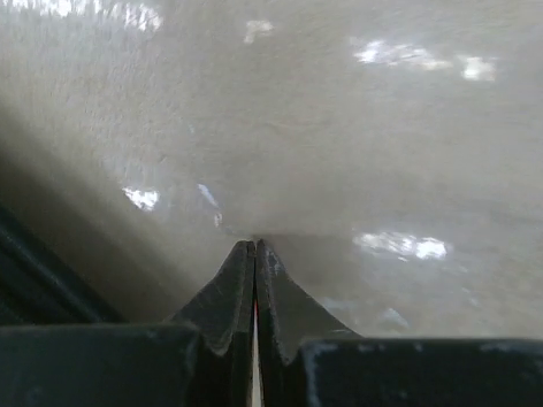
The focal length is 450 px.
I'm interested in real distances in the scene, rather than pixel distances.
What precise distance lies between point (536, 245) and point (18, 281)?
0.168 meters

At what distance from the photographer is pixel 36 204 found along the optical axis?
0.511 ft

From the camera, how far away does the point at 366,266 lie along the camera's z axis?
156 mm

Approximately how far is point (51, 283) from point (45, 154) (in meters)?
0.043

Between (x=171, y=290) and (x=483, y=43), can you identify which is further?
(x=171, y=290)

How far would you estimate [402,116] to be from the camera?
141mm

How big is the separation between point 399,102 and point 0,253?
5.17 inches

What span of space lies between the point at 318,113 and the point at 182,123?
0.043 m

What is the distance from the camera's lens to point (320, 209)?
0.151 metres

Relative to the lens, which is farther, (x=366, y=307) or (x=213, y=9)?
(x=366, y=307)

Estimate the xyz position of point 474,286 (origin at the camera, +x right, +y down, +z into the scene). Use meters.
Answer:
(0.070, 0.029, 0.157)

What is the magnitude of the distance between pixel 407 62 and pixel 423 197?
43mm

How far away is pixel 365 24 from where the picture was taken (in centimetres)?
13.3

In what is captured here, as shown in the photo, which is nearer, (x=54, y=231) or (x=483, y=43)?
(x=483, y=43)

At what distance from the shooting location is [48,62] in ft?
0.462

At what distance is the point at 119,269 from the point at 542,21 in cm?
15.7

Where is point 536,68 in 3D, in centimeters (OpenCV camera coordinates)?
(7.9, -4.0, 13.4)

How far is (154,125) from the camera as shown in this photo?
5.72 inches

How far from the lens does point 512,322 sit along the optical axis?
0.160 m

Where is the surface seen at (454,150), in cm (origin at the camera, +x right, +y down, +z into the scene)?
(5.8, -1.7, 14.3)

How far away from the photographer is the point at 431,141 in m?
0.143
